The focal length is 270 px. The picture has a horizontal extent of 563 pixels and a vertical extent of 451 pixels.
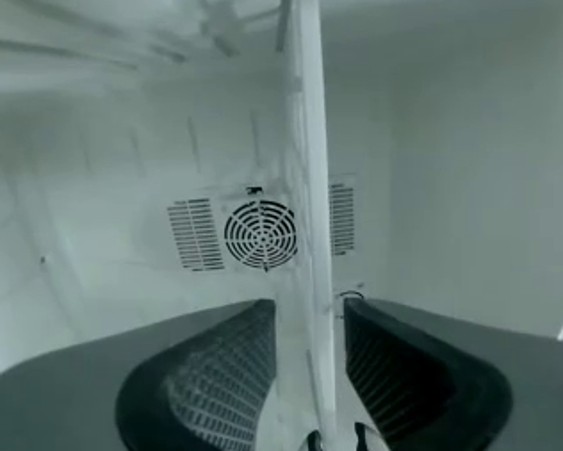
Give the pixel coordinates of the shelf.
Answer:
[303, 172]

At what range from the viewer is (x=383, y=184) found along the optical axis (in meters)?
0.261

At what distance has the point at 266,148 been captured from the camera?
0.240 m

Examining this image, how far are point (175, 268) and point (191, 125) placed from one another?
15.9 cm

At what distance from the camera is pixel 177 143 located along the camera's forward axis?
24.0 cm

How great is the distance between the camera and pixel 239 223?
27.4cm

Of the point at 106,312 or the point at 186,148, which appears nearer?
the point at 186,148

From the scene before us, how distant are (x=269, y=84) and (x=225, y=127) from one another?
0.056 m

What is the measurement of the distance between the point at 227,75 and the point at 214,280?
8.56 inches

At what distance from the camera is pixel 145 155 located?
0.245 m

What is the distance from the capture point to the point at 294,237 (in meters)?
0.279

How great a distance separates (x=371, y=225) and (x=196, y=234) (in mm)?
186

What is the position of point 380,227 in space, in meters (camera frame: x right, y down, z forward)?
(0.108, 0.004, 0.283)

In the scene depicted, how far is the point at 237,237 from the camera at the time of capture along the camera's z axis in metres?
0.282

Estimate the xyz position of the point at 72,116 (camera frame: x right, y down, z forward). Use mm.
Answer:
(-215, -100, 225)

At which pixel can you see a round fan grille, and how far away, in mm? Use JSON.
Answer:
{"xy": [261, 234], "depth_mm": 278}

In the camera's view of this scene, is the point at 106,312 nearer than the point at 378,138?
No

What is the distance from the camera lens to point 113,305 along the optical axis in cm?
32.5

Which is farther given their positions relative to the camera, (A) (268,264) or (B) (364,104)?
(A) (268,264)
